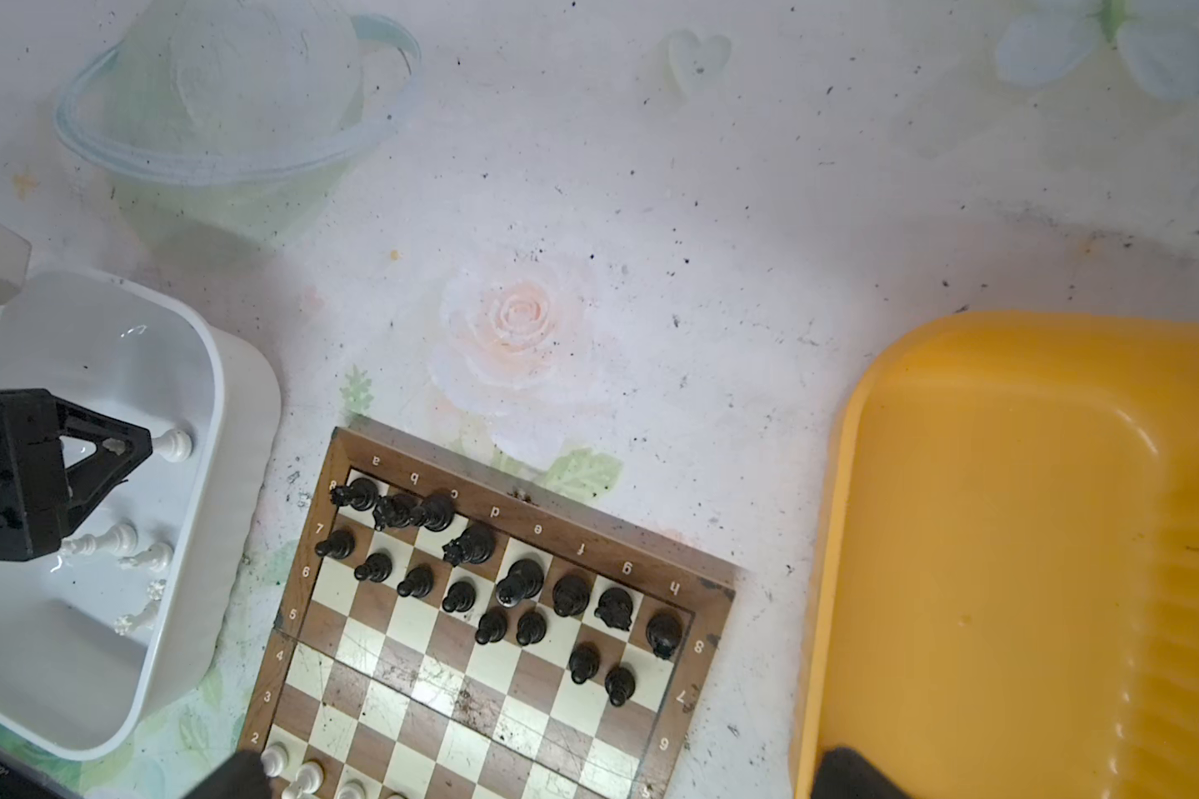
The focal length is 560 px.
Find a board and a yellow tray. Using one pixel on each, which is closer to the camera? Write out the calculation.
Board: pixel (437, 717), depth ≈ 31.4 cm
Yellow tray: pixel (1082, 568), depth ≈ 26.0 cm
Comparison: 26.0 < 31.4
Closer: yellow tray
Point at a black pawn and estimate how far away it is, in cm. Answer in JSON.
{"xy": [621, 679], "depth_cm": 28.5}
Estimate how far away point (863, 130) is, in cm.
28.5
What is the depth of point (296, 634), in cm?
33.4
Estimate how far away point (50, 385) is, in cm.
35.5
